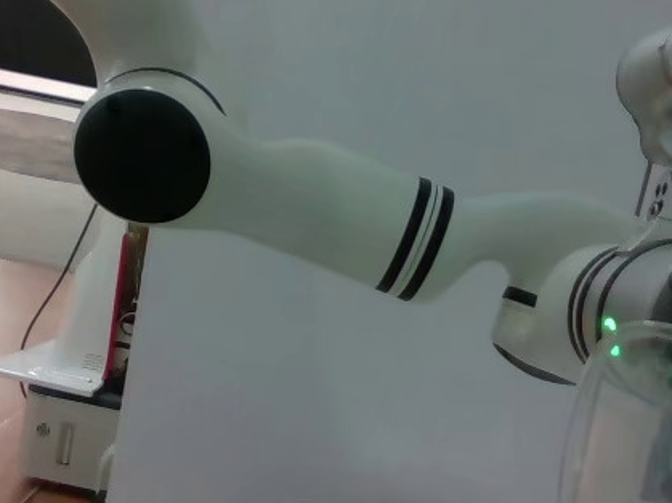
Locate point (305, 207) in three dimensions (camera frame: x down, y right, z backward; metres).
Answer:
(-0.020, -0.014, -0.449)

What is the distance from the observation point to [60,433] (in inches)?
84.04

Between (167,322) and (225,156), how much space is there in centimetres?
40.7

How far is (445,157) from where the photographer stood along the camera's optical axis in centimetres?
74.8

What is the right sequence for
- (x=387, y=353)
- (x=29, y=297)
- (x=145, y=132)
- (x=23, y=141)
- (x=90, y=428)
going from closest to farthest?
(x=145, y=132)
(x=387, y=353)
(x=90, y=428)
(x=29, y=297)
(x=23, y=141)

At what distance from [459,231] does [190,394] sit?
0.412 m

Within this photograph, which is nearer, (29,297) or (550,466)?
(550,466)

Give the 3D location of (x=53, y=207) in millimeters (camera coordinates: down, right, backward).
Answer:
(-172, -1094, -3808)

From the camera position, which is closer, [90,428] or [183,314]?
[183,314]

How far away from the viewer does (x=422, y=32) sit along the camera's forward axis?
733mm

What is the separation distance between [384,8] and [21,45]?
14.530 ft

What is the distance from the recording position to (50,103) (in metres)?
4.918

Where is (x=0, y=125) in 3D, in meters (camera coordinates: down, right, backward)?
(-0.596, -1.580, -4.640)

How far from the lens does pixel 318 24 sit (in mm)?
744

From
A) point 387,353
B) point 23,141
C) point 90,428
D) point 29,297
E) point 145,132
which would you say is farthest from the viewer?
point 23,141

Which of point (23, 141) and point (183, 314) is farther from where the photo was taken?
point (23, 141)

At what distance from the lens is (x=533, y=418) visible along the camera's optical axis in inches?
30.70

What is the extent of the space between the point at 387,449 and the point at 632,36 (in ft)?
1.240

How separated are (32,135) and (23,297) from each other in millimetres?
1741

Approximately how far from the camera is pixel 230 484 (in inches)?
32.51

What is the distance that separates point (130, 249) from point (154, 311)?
1.278 metres

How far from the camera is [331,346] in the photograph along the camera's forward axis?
2.595ft

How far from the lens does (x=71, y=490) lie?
7.103ft
